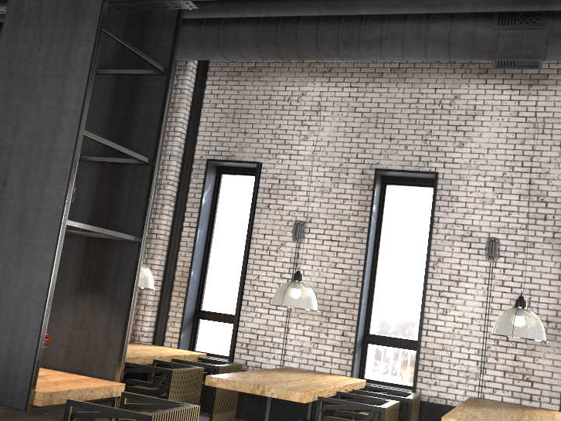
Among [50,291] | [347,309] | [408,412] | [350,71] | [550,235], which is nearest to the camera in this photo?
[50,291]

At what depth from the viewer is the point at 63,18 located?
4.89 meters

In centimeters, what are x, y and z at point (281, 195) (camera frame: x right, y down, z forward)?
(2, -21, 915)

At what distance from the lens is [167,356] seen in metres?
7.95

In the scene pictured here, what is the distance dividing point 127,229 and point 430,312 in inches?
162

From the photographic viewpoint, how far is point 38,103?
4.84 m

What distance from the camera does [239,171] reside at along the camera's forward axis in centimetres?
969

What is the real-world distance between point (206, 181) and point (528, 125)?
14.2 feet

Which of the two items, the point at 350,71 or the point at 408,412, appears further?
the point at 350,71

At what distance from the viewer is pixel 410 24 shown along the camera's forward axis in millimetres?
7091

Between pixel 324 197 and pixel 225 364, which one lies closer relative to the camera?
pixel 225 364

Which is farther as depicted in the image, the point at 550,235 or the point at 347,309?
the point at 347,309

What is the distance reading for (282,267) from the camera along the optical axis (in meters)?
8.97

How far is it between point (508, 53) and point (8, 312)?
517 centimetres

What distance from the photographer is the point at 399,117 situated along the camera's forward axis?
344 inches

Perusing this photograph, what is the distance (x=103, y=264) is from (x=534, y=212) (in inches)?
196

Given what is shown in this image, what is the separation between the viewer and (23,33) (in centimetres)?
500

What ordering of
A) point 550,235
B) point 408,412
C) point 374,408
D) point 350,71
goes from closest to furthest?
1. point 374,408
2. point 408,412
3. point 550,235
4. point 350,71

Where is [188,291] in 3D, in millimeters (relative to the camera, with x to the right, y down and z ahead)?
(-1241, 1093, 9332)

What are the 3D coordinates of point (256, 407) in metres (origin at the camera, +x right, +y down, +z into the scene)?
(-0.29, 2.49, 8.72)

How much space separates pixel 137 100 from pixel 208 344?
183 inches

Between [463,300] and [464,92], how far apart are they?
8.49 ft

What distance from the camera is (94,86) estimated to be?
5950mm
